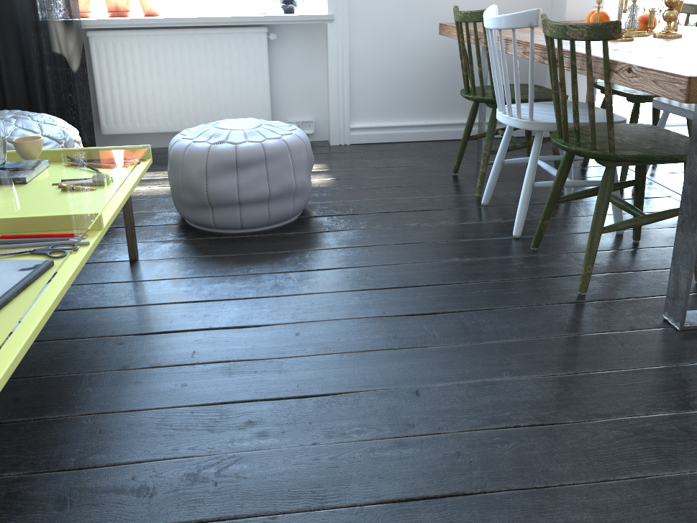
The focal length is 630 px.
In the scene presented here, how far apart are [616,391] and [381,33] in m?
2.64

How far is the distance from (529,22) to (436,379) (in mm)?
1264

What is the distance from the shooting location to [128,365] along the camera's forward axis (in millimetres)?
1680

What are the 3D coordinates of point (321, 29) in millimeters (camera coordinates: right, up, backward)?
(-158, 1371, -3634)

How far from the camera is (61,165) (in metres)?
8.79

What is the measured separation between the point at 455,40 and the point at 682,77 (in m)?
2.40

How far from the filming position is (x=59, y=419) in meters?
1.48

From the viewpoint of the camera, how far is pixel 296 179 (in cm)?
250

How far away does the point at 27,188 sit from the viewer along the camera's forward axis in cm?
883

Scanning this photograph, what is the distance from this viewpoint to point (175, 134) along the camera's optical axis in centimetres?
379

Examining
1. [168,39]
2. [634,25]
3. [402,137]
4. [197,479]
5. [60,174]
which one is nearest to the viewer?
[197,479]

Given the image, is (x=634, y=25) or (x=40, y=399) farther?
(x=634, y=25)

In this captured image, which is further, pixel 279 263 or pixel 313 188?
pixel 313 188

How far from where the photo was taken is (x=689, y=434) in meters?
1.40

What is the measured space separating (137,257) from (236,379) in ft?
2.88

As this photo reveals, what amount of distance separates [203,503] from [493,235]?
1558mm

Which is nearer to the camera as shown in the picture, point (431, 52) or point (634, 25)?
point (634, 25)

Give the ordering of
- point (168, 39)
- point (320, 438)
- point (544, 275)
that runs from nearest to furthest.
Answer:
point (320, 438) → point (544, 275) → point (168, 39)

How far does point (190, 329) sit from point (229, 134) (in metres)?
0.92

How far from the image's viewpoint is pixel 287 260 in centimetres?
226

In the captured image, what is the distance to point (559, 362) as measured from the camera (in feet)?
5.44

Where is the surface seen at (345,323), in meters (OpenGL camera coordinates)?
(-0.01, -0.18, -1.85)

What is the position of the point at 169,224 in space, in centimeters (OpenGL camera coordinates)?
(-74, 15, -260)
